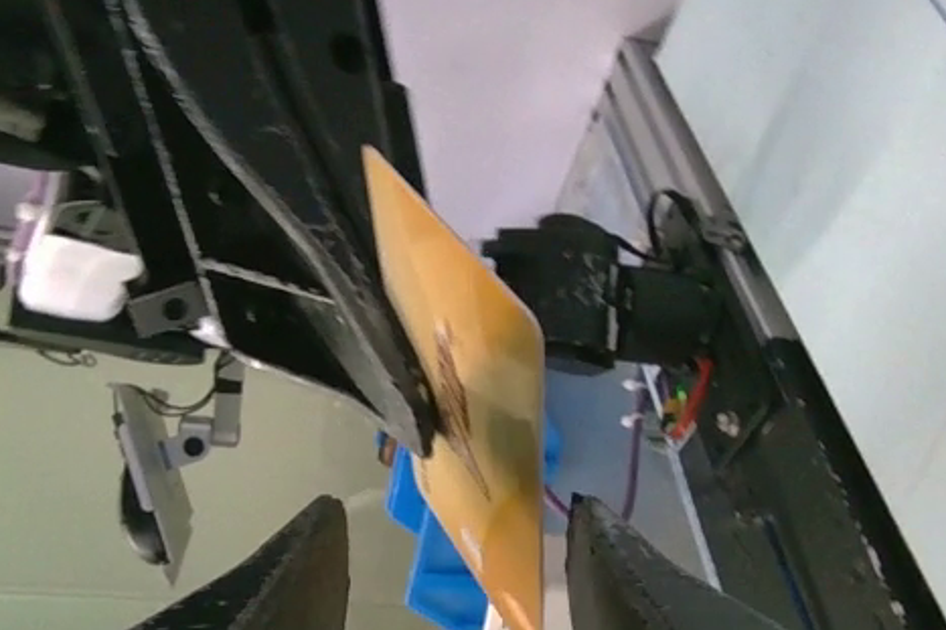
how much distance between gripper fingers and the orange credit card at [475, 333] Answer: 0.033 metres
